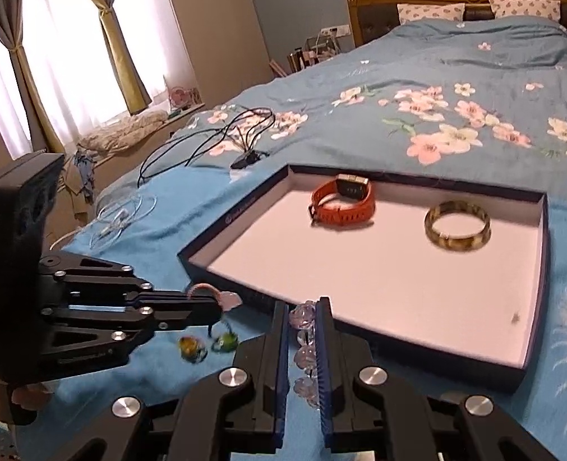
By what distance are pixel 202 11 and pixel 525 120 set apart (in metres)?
2.48

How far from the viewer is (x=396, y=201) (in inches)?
13.46

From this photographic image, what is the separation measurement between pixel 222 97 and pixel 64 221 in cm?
154.7

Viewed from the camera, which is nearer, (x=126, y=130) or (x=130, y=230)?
(x=130, y=230)

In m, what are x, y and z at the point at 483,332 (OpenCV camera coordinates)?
(0.132, 0.069, 0.194)

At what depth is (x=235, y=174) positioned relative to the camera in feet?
1.68

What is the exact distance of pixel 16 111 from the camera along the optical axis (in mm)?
1678

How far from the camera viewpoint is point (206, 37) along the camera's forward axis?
2.35 meters

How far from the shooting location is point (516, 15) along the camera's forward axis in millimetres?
1262

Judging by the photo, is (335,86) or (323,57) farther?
(323,57)

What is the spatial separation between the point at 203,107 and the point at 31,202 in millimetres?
2598

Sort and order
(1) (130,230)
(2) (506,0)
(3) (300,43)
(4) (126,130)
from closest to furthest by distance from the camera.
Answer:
(1) (130,230)
(2) (506,0)
(4) (126,130)
(3) (300,43)

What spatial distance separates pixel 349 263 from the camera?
0.29 metres

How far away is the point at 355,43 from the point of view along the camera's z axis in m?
2.18

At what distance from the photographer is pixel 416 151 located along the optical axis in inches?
20.96

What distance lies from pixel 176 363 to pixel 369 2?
2.45 metres

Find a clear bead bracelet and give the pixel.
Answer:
(304, 344)

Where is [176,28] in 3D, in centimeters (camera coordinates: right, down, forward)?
(-81.4, -149.7, 216.2)
